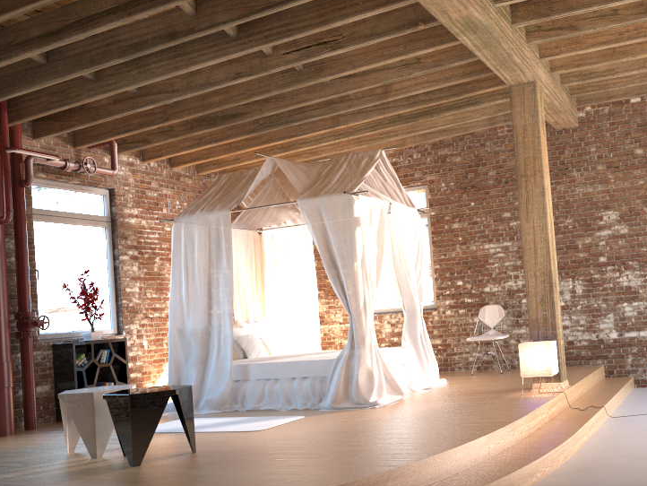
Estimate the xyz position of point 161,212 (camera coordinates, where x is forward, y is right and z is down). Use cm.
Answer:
(1076, -215, -39)

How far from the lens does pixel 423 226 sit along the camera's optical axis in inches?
445

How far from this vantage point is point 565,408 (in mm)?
7436

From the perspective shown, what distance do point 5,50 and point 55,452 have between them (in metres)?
3.27

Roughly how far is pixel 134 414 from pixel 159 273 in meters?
5.30

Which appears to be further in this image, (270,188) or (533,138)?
(270,188)

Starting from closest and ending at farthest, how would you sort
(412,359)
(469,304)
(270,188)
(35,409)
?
(35,409) < (412,359) < (270,188) < (469,304)

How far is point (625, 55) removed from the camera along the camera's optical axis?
8.32 meters

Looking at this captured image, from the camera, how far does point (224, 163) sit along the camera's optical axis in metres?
11.3

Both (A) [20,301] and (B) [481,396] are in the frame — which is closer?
(B) [481,396]

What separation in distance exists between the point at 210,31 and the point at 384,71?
7.79 ft

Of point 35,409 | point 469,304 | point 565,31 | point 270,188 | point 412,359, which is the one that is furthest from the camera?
point 469,304

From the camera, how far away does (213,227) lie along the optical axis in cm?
855

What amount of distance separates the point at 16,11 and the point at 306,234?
16.3 ft

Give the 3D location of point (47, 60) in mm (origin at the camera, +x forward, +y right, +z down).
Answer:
(7252, -2435, -1603)

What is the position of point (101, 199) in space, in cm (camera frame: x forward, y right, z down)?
(991, -270, -52)

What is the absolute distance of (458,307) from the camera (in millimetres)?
10904

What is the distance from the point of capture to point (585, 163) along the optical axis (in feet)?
33.5

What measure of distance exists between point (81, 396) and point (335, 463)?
2181 millimetres

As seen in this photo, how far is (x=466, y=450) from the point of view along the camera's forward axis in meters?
5.10

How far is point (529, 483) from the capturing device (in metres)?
5.00

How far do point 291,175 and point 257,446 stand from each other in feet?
11.3

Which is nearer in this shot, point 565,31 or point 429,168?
point 565,31
